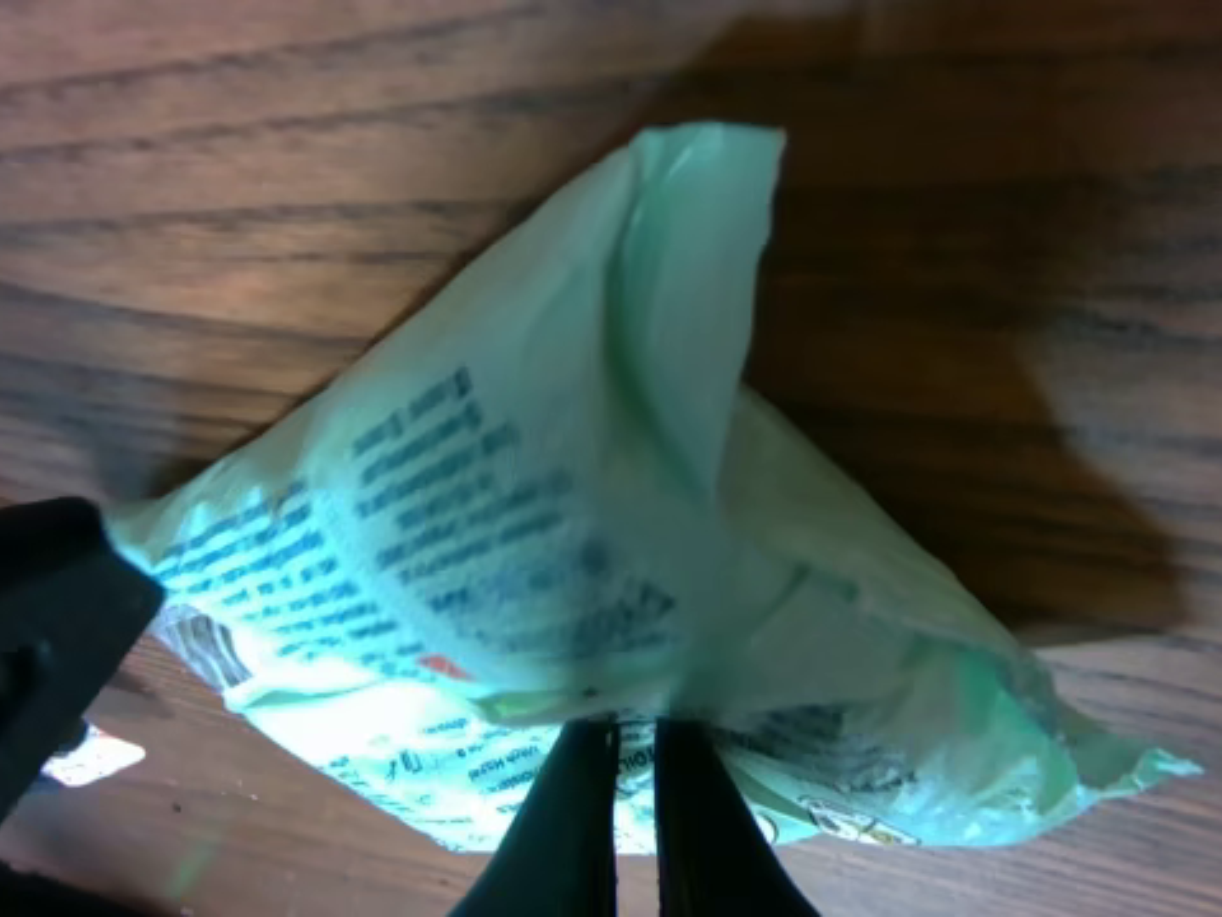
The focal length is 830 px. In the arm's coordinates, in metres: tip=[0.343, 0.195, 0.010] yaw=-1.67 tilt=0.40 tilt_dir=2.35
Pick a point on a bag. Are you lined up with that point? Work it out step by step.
Bag: at (530, 538)
Going straight down, the gripper lands at: (660, 758)
Error right in the picture ~ -0.007 m
Error up in the picture ~ 0.043 m
Picture right, in the arm's axes = (cos(yaw), sin(yaw)) = (cos(-1.67), sin(-1.67)) = (-0.099, -0.995)
Picture up, in the arm's axes = (-sin(yaw), cos(yaw)) = (0.995, -0.099)
Move = error right * picture right + error up * picture up = -0.007 * (-0.099, -0.995) + 0.043 * (0.995, -0.099) = (0.043, 0.003) m
Target = tip + move = (0.343, 0.195) + (0.043, 0.003) = (0.386, 0.198) m
Distance to move = sqrt(0.043**2 + 0.003**2) = 0.043 m
Lined up (within 0.02 m)? 0.043 >= 0.02, so no
